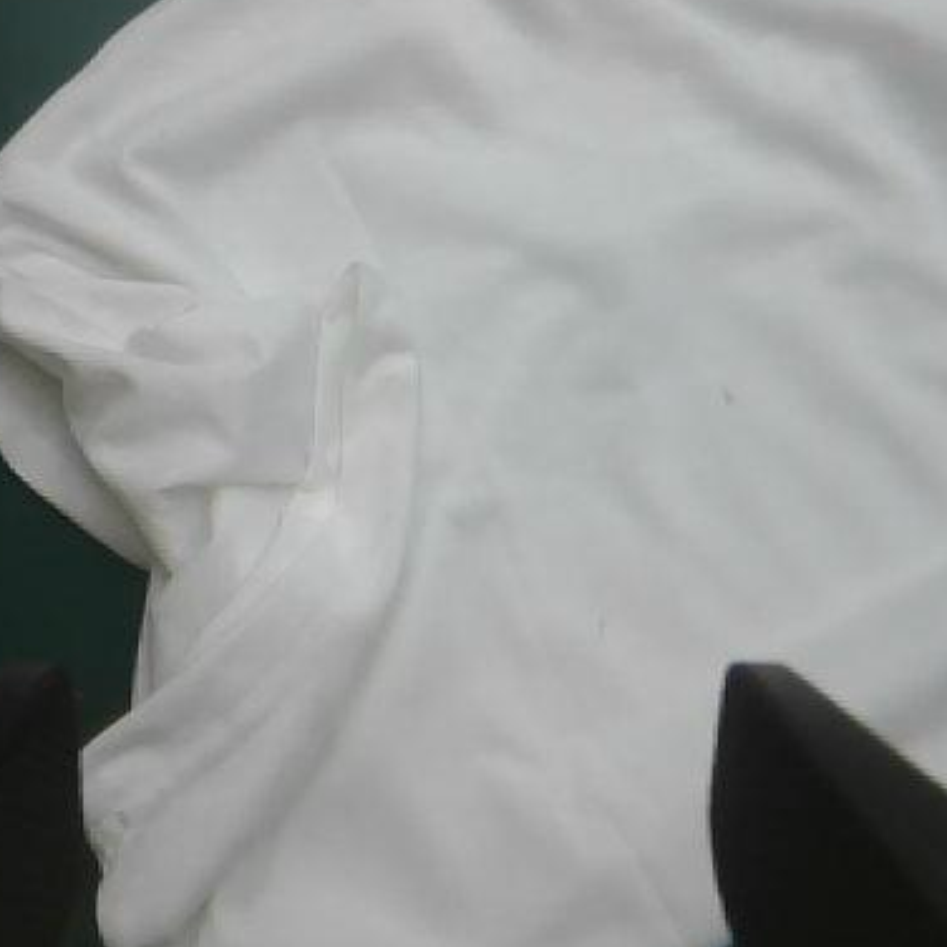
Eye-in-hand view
[request] how far from the T-shirt at (x=658, y=333) are the gripper tips right now
[mm]
[reply] 217
